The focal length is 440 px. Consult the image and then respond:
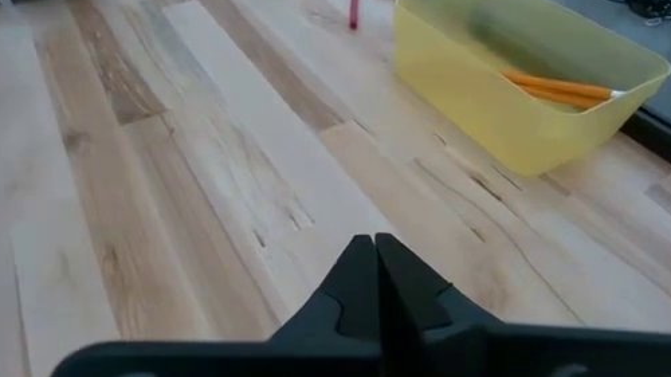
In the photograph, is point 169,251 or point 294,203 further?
point 294,203

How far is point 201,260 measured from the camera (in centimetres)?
27.1

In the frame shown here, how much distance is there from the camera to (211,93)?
38.3cm

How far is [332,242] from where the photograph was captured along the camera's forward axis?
0.28 m

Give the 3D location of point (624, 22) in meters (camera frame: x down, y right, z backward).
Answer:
(-0.860, 1.491, -2.269)

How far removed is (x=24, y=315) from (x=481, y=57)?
42.6 centimetres

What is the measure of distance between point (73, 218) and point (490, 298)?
0.27 meters

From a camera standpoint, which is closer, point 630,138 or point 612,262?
point 612,262

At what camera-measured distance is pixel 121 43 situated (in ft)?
1.41

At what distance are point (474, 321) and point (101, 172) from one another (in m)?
0.32

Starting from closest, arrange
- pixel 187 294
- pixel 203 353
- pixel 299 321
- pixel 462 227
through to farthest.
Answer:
pixel 203 353, pixel 299 321, pixel 187 294, pixel 462 227

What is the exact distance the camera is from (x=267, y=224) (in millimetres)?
292

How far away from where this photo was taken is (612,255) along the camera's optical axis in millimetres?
290

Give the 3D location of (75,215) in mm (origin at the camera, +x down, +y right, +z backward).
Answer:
(18, -175, -287)

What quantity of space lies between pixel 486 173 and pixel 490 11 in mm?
194

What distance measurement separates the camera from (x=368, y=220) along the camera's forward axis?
0.30 m

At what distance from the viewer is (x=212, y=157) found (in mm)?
330

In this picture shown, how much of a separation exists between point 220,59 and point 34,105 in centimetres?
16.6

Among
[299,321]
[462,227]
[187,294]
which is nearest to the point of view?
[299,321]

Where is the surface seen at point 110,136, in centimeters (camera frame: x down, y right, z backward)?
(-4.2, -17.9, -34.0)

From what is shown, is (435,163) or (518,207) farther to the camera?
(435,163)

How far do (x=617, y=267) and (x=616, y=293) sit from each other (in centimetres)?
2.1

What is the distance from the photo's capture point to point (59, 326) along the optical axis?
0.24 meters
